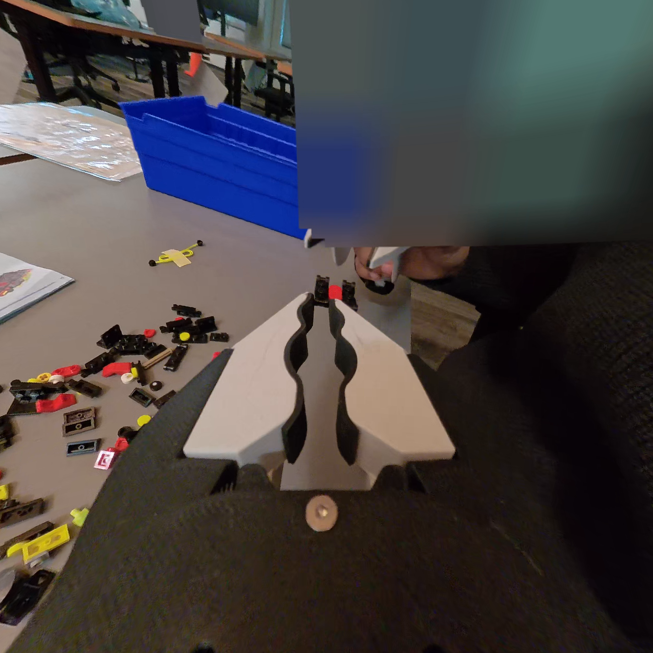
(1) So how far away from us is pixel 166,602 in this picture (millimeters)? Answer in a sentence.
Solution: From where the picture was taken, pixel 166,602 is about 40 millimeters away.
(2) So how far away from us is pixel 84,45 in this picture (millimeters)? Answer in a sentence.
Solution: From where the picture was taken, pixel 84,45 is about 1651 millimeters away.
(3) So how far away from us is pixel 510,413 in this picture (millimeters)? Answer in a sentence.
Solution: From where the picture was taken, pixel 510,413 is about 205 millimeters away.
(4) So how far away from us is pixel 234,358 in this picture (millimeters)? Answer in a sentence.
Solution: From where the picture was taken, pixel 234,358 is about 92 millimeters away.
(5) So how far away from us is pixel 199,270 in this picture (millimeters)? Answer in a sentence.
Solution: From where the picture was taken, pixel 199,270 is about 321 millimeters away.
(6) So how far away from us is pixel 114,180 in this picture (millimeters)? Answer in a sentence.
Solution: From where the picture was taken, pixel 114,180 is about 407 millimeters away.
